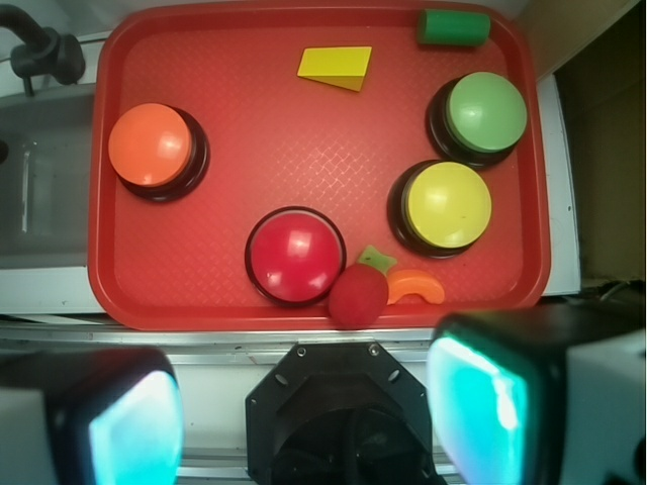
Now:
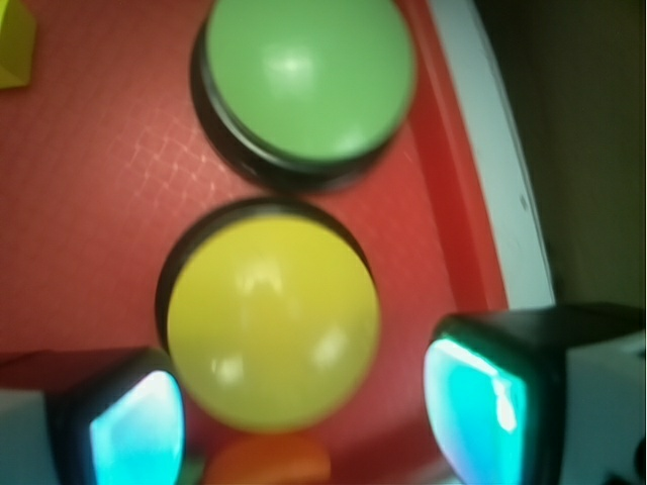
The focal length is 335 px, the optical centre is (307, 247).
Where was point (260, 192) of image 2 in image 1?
[441, 163]
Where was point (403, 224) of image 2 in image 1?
[504, 198]
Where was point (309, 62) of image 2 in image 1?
[480, 113]
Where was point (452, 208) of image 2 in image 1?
[530, 193]
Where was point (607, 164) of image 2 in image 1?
[615, 193]
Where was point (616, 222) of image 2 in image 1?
[616, 224]
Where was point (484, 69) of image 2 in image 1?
[560, 138]
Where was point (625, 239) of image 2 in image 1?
[620, 234]
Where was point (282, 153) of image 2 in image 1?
[466, 143]
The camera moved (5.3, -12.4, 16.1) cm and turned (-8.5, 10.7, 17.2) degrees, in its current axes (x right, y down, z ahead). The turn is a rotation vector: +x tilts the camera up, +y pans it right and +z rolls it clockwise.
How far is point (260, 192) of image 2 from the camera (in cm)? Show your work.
Same point in image 1: (441, 163)
Lens distortion: small
Corrected for the turn = (441, 163) rotated by (8.5, -10.7, -17.2) degrees = (341, 86)
Parallax in y = 86 - 192 = -106 px
Pixels from centre = 86 - 247 = -161 px
Depth = (focal length × move down - pixels from centre × move ahead) / parallax = (335 × (-12.4) - (-161) × 16.1) / (-106) = (-4154 - (-2592.1)) / (-106) = -1561.9 / (-106) = 14.7 cm
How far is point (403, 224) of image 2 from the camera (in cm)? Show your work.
Same point in image 1: (504, 198)
Lens distortion: small
Corrected for the turn = (504, 198) rotated by (8.5, -10.7, -17.2) degrees = (406, 107)
Parallax in y = 107 - 224 = -117 px
Pixels from centre = 107 - 247 = -140 px
Depth = (focal length × move down - pixels from centre × move ahead) / parallax = (335 × (-12.4) - (-140) × 16.1) / (-117) = (-4154 - (-2254)) / (-117) = -1900 / (-117) = 16.2 cm
